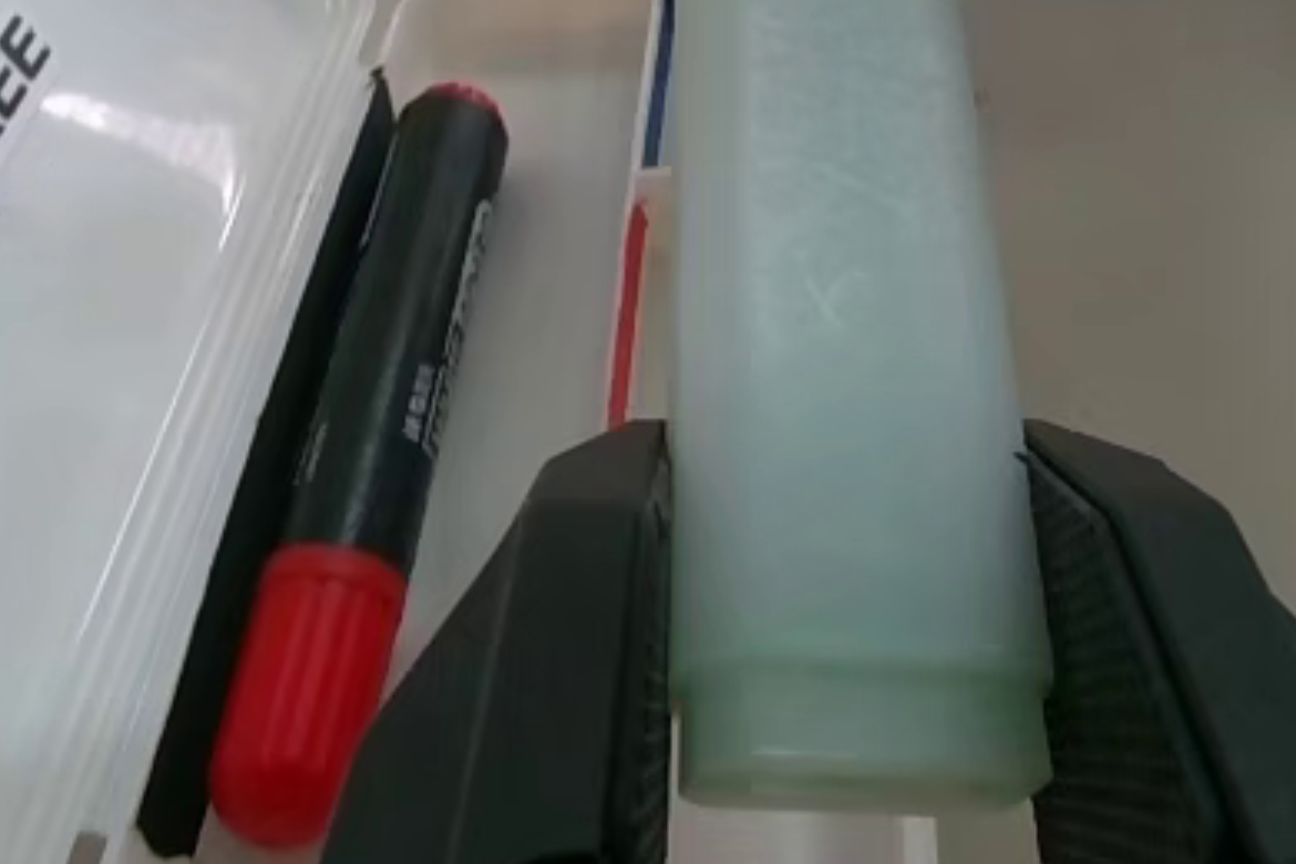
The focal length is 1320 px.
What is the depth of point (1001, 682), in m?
0.083
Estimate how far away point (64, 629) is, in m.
0.146
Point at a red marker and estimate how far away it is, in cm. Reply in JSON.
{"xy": [363, 486], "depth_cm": 17.5}
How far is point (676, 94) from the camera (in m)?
0.120
